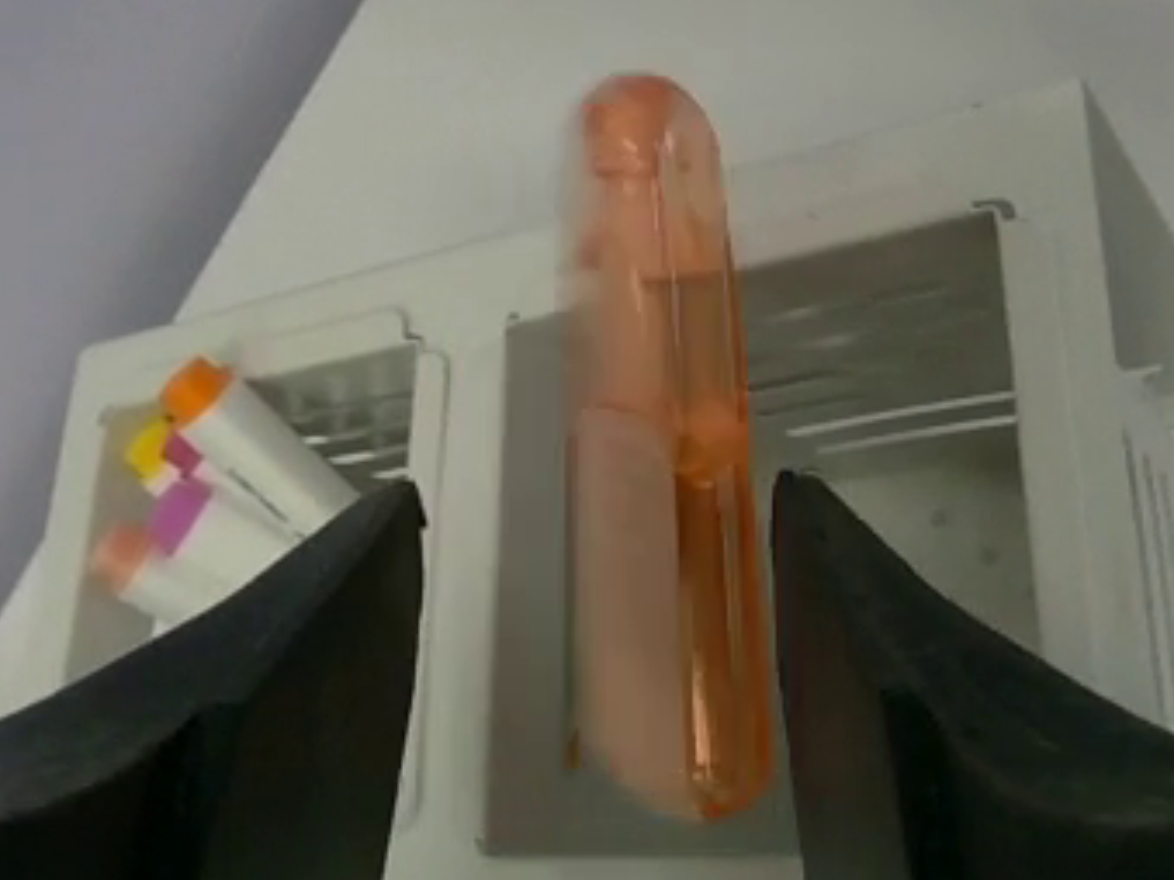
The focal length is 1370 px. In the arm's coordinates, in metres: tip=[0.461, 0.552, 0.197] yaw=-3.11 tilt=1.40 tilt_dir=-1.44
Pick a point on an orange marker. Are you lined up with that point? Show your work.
Orange marker: pixel (673, 618)
Spot straight below the gripper: (640, 538)
Offset right in the picture ≈ 0.003 m
Offset up in the picture ≈ -0.009 m
Picture right, in the arm's axes = (cos(yaw), sin(yaw)) = (cos(-3.11), sin(-3.11)) = (-1.000, -0.032)
Picture up, in the arm's axes = (-sin(yaw), cos(yaw)) = (0.032, -1.000)
Move = offset right · picture right + offset up · picture up = 0.003 · (-1.000, -0.032) + (-0.009) · (0.032, -1.000) = (-0.003, 0.009) m
Goal = tip + move = (0.461, 0.552) + (-0.003, 0.009) = (0.458, 0.561) m
Distance to move = √((-0.003)² + 0.009²) = 0.009 m
Lined up (within 0.02 m)? 0.009 < 0.02, so yes
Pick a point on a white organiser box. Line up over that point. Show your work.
White organiser box: pixel (978, 317)
Spot straight below the gripper: (640, 538)
Offset right in the picture ≈ 0.032 m
Offset up in the picture ≈ 0.037 m
Picture right, in the arm's axes = (cos(yaw), sin(yaw)) = (cos(-3.11), sin(-3.11)) = (-1.000, -0.032)
Picture up, in the arm's axes = (-sin(yaw), cos(yaw)) = (0.032, -1.000)
Move = offset right · picture right + offset up · picture up = 0.032 · (-1.000, -0.032) + 0.037 · (0.032, -1.000) = (-0.031, -0.038) m
Goal = tip + move = (0.461, 0.552) + (-0.031, -0.038) = (0.430, 0.514) m
Distance to move = √((-0.031)² + (-0.038)²) = 0.049 m
Lined up before the move (within 0.02 m)? 0.049 ≥ 0.02, so no
